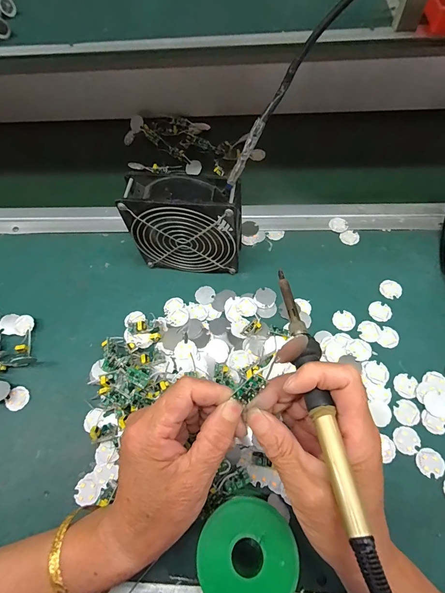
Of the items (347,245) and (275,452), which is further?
(347,245)

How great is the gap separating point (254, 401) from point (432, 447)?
208mm

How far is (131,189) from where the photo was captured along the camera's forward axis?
1.047ft

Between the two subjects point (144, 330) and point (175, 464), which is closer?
point (175, 464)

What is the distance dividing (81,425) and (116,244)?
228 millimetres

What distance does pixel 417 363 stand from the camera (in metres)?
0.328

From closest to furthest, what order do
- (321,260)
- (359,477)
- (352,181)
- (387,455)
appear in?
(359,477) < (387,455) < (321,260) < (352,181)

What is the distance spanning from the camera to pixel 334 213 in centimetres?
41.9

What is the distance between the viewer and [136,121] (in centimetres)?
51.1

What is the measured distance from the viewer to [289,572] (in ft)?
0.679

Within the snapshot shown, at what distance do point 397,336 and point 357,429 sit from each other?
7.72 inches

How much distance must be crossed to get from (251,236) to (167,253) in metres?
0.116

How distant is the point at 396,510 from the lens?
273mm

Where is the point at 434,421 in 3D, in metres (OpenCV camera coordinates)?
(0.205, 0.121, 0.302)

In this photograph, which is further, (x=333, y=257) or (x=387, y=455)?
(x=333, y=257)

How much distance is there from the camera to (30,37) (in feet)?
2.438

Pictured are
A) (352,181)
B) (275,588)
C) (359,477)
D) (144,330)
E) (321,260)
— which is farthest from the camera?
(352,181)

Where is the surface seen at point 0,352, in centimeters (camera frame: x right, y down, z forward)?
(-24.8, 6.3, 34.8)

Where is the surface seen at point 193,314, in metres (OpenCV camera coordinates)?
(-0.034, 0.021, 0.364)

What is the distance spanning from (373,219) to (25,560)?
1.565ft

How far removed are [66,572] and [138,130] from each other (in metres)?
0.549

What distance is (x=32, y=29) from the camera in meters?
0.758

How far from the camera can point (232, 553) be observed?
214mm
